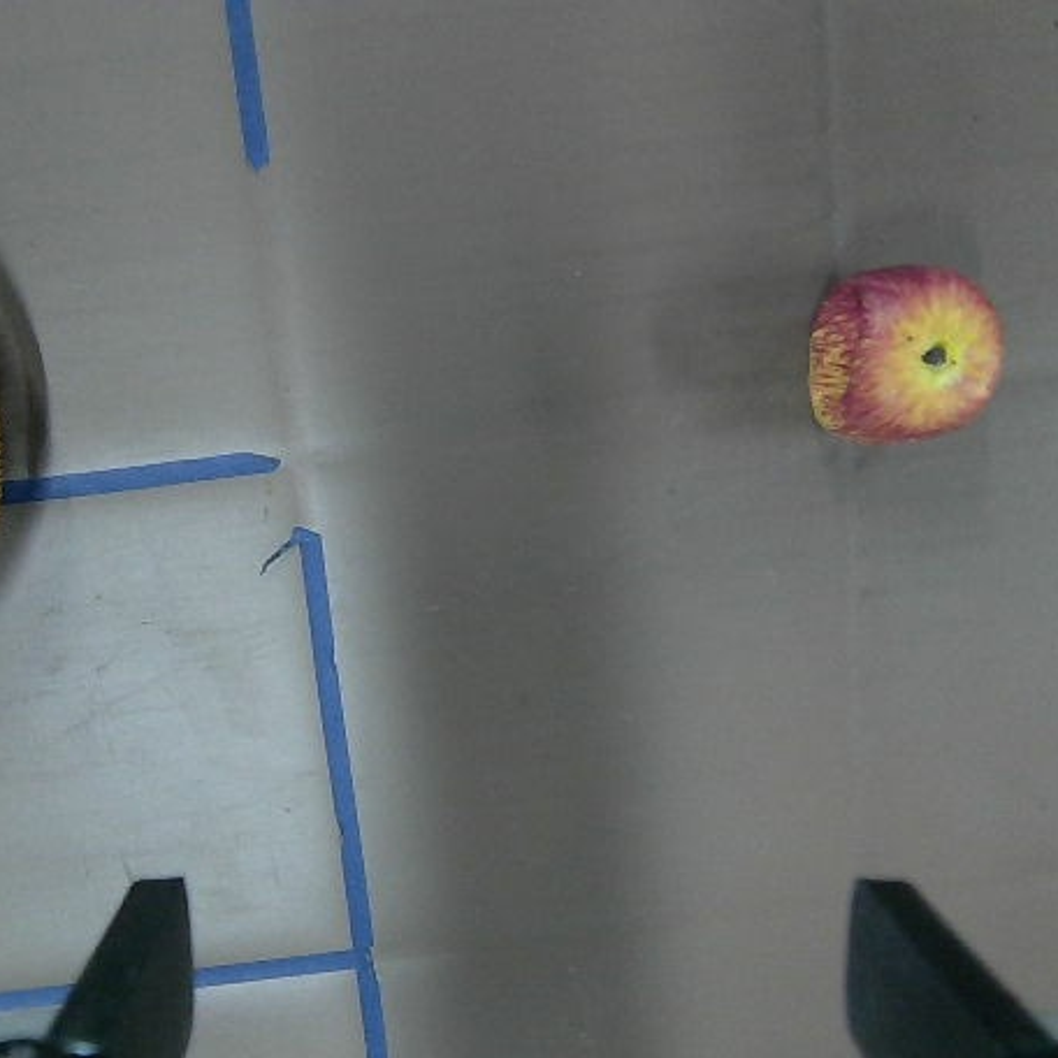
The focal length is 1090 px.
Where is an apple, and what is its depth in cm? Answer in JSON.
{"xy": [908, 337], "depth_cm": 39.8}
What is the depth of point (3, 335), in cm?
45.0
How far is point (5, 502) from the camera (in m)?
0.463
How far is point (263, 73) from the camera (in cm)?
43.2
